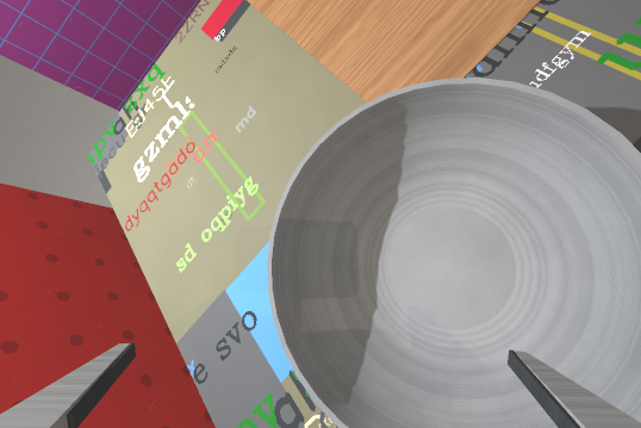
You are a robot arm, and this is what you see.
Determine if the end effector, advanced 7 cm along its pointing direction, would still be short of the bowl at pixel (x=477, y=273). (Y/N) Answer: Y.
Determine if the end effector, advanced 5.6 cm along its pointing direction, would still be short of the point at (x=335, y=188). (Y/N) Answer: Y.
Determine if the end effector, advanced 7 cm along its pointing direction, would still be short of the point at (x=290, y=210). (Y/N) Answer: Y.
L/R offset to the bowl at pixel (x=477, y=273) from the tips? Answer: Around 8.6 cm to the right.
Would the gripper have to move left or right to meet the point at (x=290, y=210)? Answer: Left for the point at (x=290, y=210).
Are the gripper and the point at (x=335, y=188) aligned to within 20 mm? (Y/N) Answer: N.
